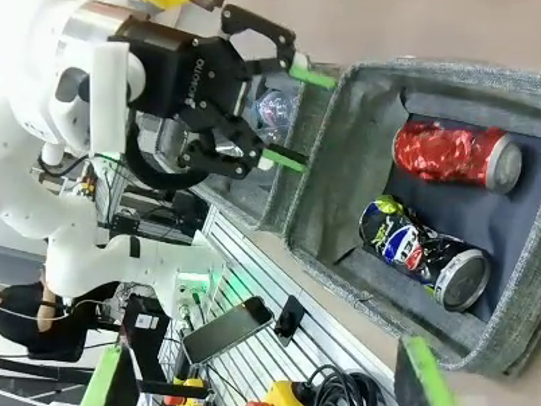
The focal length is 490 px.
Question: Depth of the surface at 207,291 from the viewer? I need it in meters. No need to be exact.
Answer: Its depth is about 1.15 m.

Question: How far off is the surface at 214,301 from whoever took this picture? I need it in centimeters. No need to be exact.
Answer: I'd say 113 cm.

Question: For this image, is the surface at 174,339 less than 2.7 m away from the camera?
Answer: yep

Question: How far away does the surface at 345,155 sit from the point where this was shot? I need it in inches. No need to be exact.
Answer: Looks like 21 in.

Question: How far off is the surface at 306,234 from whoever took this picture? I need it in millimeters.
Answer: Depth: 536 mm.

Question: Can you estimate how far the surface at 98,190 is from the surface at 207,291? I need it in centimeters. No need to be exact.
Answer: roughly 175 cm

